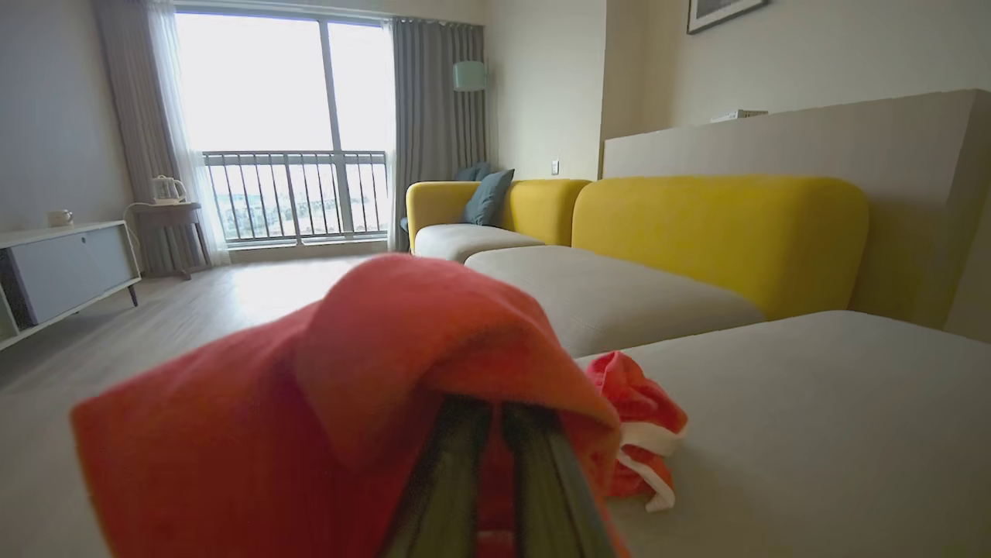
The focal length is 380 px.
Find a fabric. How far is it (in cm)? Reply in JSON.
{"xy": [762, 235], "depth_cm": 96.3}
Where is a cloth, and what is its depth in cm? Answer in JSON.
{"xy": [652, 415], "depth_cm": 31.9}
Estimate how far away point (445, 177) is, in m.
3.56
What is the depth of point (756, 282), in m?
0.98
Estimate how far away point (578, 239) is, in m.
1.79
